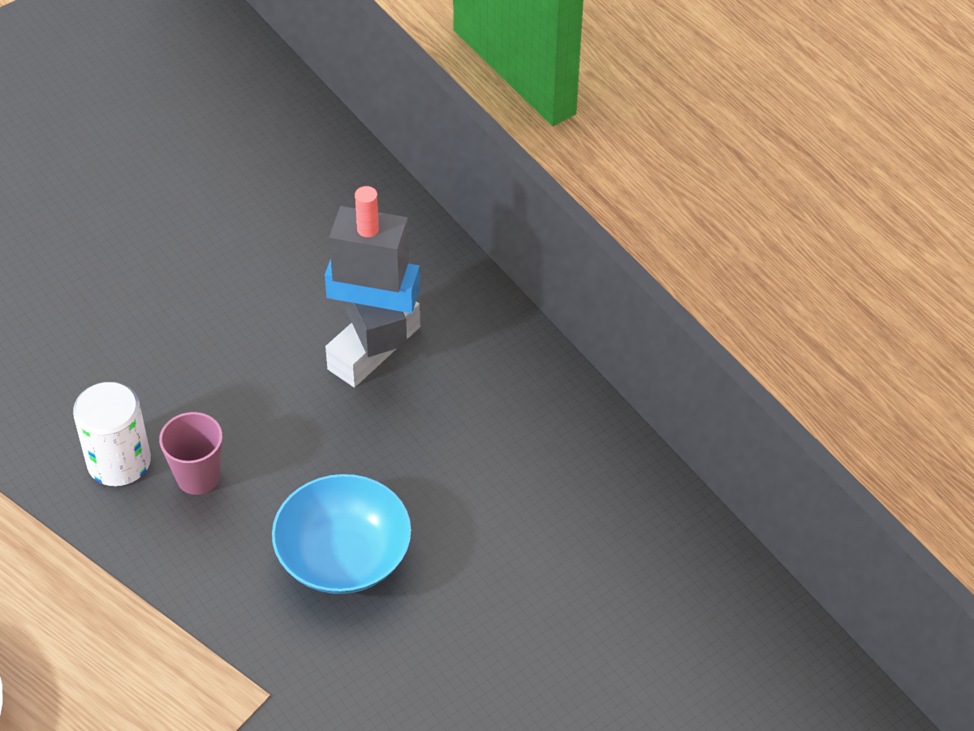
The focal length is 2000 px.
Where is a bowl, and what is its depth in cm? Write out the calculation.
Pixel: (341, 534)
Edge pixels: (272, 534), (410, 534)
Span in the image = 410 − 272 = 138 px
True span ≈ 15.3 cm
Depth = focal length × true span ÷ span in the image = 2000 × 15.3 ÷ 138 = 221.7 cm
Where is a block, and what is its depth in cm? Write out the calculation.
Pixel: (369, 253)
Edge pixels: (329, 242), (408, 255)
Span in the image = √((408 − 329)² + (255 − 242)²) = 80 px
True span ≈ 9.2 cm
Depth = focal length × true span ÷ span in the image = 2000 × 9.2 ÷ 80 = 230.0 cm
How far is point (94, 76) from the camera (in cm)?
271.8
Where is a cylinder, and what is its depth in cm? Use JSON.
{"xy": [367, 211], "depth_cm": 222.3}
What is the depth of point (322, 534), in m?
2.263
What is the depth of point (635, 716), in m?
2.130
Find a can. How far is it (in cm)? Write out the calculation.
Pixel: (112, 434)
Edge pixels: (100, 382), (123, 485)
Span in the image = √((123 − 100)² + (485 − 382)²) = 106 px
True span ≈ 12.5 cm
Depth = focal length × true span ÷ span in the image = 2000 × 12.5 ÷ 106 = 235.8 cm
